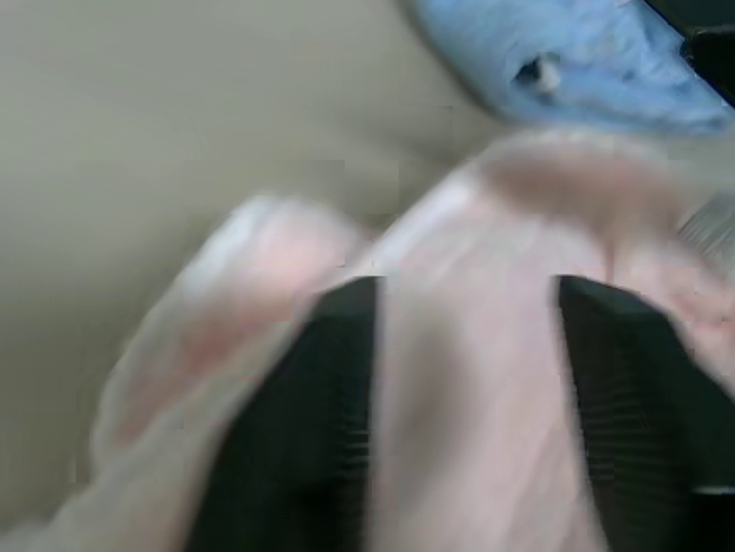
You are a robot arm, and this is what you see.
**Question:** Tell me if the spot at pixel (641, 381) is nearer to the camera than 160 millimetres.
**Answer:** Yes.

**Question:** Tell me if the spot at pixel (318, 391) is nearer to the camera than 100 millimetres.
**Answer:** Yes.

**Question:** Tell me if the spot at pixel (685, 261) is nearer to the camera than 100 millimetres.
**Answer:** No.

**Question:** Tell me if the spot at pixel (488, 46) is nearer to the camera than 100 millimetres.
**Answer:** No.

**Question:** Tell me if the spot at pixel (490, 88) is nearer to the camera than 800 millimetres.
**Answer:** Yes.

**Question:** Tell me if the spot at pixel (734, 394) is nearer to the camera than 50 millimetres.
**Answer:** No.

